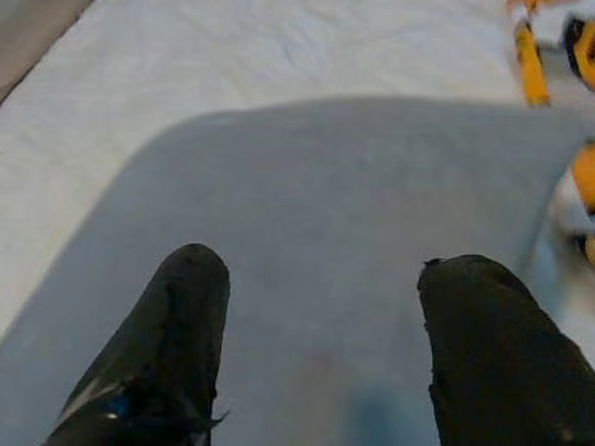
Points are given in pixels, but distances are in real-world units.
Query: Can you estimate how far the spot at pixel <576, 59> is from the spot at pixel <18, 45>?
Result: 32.3 inches
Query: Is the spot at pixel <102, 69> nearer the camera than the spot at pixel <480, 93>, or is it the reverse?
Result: the spot at pixel <480, 93>
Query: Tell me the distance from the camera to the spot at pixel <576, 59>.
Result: 15.6 inches
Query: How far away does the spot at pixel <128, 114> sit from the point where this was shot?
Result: 24.6 inches
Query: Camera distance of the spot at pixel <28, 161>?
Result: 25.0 inches
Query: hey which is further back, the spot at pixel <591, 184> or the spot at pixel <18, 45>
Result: the spot at pixel <18, 45>
